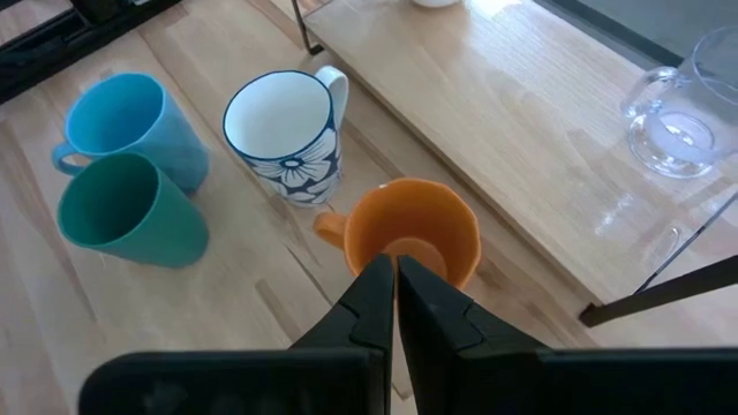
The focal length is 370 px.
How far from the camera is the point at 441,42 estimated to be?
38.0 centimetres

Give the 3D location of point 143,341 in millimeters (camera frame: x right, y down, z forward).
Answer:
(-196, 119, 327)

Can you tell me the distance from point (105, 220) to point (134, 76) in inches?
5.14

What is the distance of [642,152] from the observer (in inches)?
12.03

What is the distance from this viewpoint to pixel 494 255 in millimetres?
328

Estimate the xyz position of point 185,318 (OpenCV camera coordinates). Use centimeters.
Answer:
(-16.2, 10.0, 33.2)

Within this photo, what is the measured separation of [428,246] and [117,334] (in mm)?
288

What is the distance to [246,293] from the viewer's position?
336 mm

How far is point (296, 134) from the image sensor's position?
0.957 ft

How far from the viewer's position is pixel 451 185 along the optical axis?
360 mm

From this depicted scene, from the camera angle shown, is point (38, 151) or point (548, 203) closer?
point (548, 203)

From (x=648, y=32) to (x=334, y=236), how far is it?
6.006 feet

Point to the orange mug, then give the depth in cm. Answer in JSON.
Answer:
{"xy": [412, 235], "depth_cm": 33.1}

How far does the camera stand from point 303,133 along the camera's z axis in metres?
0.290

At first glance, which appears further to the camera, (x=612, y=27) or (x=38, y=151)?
(x=612, y=27)

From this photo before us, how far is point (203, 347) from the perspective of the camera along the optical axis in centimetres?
32.0

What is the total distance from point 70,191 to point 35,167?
0.700 feet

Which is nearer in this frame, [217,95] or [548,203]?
[548,203]
